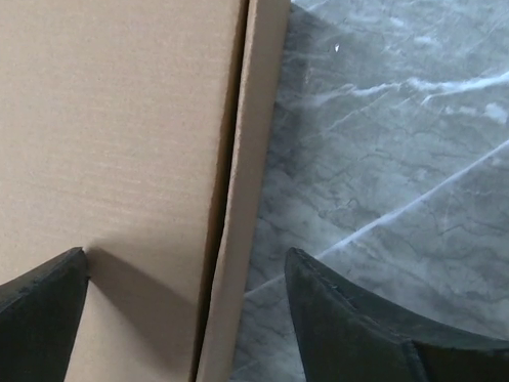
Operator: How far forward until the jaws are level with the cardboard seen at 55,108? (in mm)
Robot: 39
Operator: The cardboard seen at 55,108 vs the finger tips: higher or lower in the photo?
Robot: higher
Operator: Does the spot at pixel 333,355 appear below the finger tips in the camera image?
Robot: yes
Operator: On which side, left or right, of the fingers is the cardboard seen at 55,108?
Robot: left
